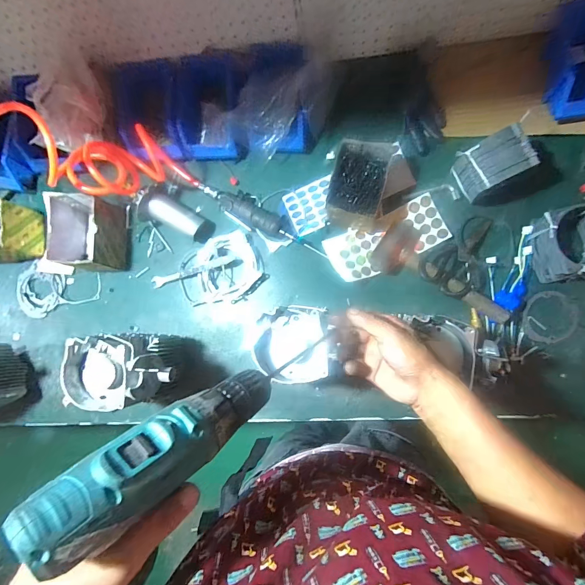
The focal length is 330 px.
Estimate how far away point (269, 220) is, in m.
0.676
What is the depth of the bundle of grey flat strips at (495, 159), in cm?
61.0
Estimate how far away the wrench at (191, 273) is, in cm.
71.8
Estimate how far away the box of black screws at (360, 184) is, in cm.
64.9
